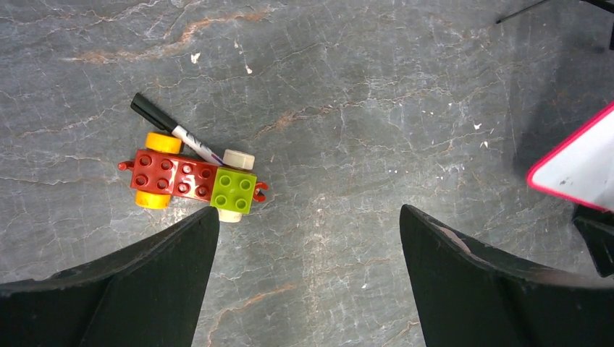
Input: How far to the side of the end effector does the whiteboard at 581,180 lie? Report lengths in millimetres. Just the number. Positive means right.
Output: 289
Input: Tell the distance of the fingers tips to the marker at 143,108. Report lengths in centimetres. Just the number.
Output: 19.4
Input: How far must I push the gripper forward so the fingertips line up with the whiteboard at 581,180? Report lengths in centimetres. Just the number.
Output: 12.2
